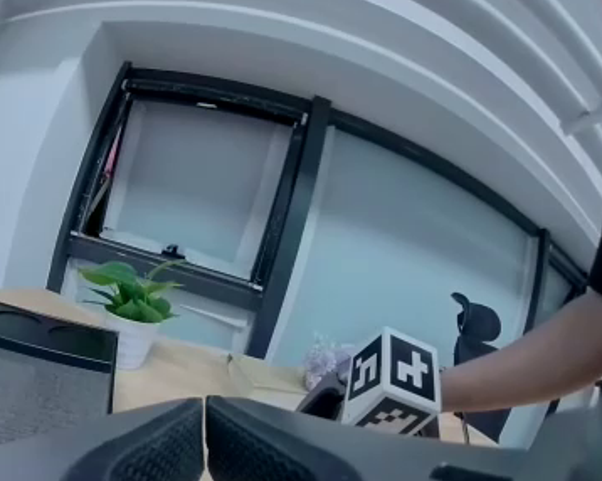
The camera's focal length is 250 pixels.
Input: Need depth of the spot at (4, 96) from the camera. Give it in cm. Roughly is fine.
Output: 49
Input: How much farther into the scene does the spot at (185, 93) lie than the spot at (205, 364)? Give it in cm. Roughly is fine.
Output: 47
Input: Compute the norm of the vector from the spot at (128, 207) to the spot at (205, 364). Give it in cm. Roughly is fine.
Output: 90
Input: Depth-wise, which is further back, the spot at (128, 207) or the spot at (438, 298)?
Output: spot at (438, 298)
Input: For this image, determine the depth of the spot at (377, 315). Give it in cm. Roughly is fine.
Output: 119
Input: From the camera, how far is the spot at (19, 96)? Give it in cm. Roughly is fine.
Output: 51
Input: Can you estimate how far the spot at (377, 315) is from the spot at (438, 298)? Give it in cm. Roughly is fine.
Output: 36
